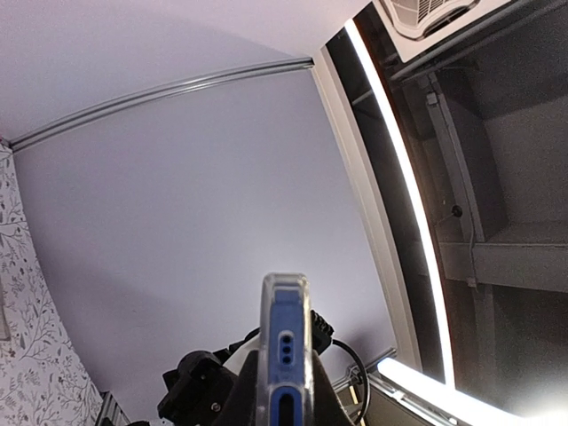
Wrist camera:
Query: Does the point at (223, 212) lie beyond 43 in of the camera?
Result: no
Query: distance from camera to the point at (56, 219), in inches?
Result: 25.4 in
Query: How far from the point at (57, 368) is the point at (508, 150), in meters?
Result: 2.981 m
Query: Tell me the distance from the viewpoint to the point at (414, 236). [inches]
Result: 105.9 in
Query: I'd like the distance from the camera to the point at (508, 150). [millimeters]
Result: 2028 mm
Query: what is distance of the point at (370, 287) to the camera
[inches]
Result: 37.7 in
